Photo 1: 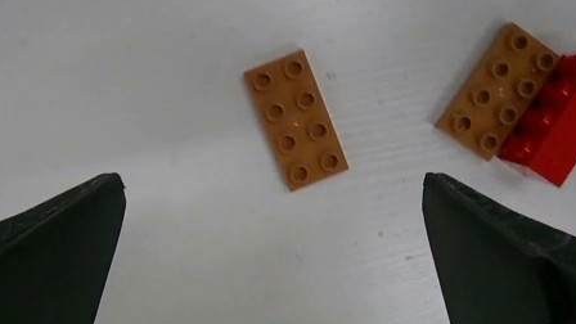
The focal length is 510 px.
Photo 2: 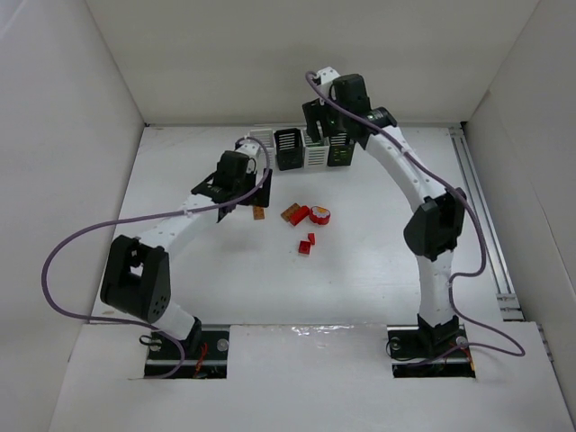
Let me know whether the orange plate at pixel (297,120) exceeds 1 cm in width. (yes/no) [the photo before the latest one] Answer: yes
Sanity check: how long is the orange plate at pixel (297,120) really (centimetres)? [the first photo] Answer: 6.3
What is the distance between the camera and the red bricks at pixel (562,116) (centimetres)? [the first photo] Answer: 22.8
